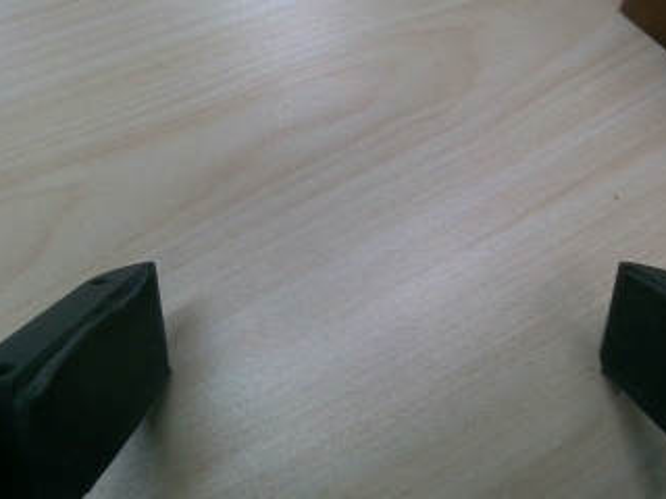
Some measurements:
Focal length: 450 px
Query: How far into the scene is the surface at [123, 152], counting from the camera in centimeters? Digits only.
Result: 12.3
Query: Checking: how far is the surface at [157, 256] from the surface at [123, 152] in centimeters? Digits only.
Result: 3.5
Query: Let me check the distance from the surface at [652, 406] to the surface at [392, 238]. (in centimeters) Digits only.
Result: 6.1
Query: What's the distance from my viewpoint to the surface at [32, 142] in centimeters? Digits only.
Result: 12.5
